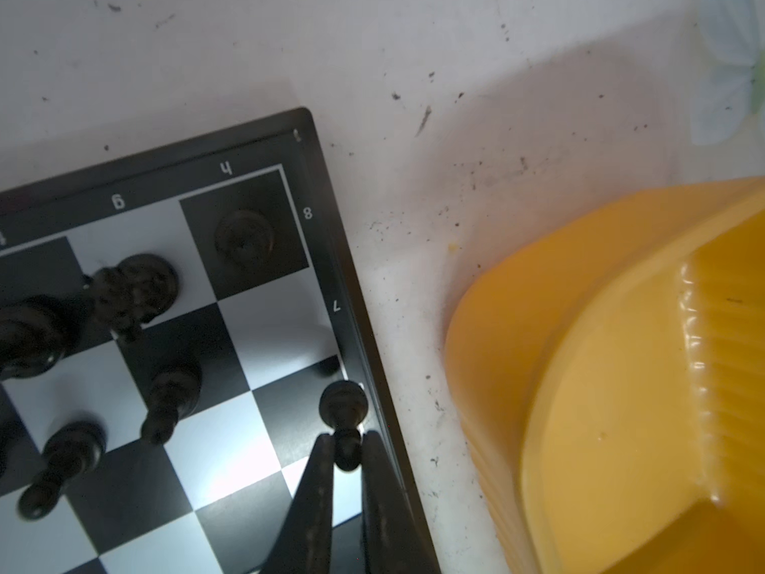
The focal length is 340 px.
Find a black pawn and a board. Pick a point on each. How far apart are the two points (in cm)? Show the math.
Black pawn: at (175, 388), depth ≈ 10.5 cm
Board: at (178, 507), depth ≈ 11.7 cm
Offset across the image ≈ 4.3 cm
Depth offset = 11.7 − 10.5 = 1.2 cm
Distance = √(offset across the image² + depth offset²) = √(4.3² + 1.2²) = 4.5 cm
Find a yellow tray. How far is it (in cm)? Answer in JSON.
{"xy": [645, 348], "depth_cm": 17.6}
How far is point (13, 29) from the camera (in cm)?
10.1
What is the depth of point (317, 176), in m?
0.113
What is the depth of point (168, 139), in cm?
11.4
